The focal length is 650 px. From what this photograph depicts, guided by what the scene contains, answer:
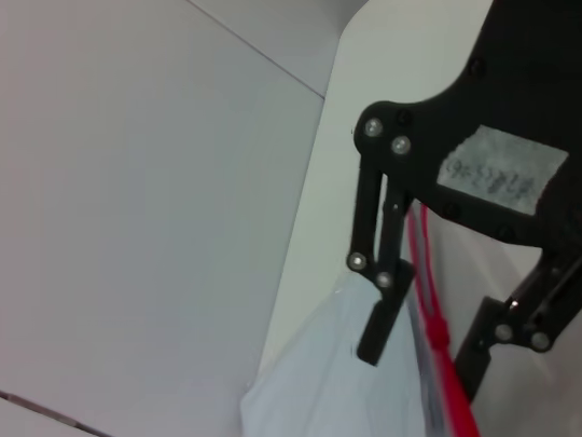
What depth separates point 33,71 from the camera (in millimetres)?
484

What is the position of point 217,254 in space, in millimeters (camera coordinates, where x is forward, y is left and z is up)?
(524, 59, -29)

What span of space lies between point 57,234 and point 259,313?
0.168 metres

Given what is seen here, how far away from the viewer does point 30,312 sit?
1.382 ft

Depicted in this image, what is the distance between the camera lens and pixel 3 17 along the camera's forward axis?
1.592ft

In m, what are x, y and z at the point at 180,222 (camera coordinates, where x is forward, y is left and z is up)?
(0.514, 0.087, -0.003)

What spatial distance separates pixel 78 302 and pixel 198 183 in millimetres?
145

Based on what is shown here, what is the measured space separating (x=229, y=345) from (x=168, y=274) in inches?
2.81

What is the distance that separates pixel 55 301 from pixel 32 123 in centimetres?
13.1

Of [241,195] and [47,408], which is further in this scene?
[241,195]

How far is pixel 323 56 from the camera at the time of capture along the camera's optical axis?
686 mm

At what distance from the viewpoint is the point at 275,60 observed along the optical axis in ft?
2.096

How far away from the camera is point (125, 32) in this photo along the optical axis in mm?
548

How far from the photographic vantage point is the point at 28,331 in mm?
417

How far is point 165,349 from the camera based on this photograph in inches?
18.42

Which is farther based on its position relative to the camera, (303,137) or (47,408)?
(303,137)

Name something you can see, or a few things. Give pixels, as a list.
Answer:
- zipper (456,415)
- bag (327,415)
